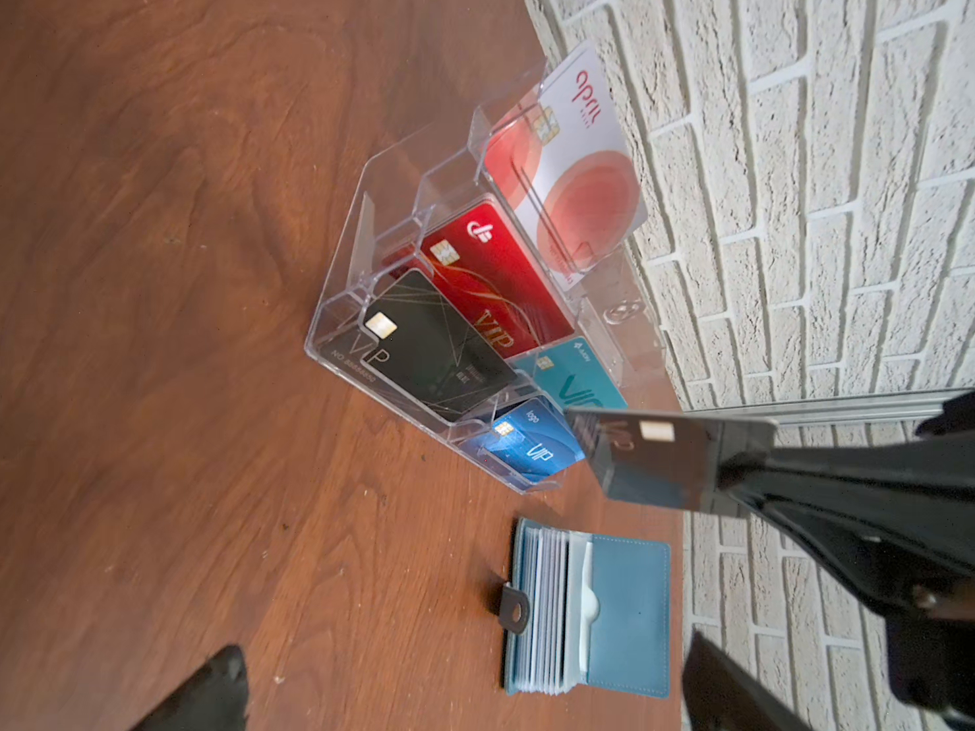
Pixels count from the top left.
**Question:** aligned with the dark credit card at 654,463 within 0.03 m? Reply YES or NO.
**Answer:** NO

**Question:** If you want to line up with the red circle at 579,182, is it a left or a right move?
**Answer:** right

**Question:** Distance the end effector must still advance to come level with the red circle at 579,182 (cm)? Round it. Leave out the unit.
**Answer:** 16

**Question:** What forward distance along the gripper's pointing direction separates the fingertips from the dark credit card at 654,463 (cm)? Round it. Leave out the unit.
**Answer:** 6

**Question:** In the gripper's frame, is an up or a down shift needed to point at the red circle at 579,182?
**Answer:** up

